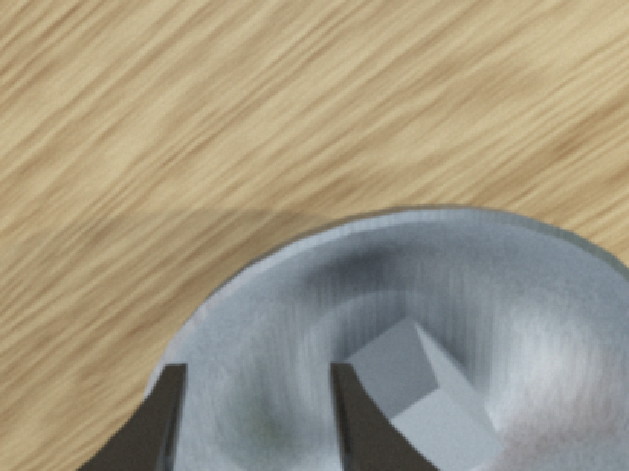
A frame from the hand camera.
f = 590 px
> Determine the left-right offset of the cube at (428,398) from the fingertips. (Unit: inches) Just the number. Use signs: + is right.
2.0
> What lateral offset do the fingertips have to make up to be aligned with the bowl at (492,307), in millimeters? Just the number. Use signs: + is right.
82
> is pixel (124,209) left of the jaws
Yes.
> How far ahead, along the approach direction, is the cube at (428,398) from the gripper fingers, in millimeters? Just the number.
38
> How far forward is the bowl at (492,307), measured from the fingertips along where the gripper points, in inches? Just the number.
3.0
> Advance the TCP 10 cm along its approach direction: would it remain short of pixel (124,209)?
No.
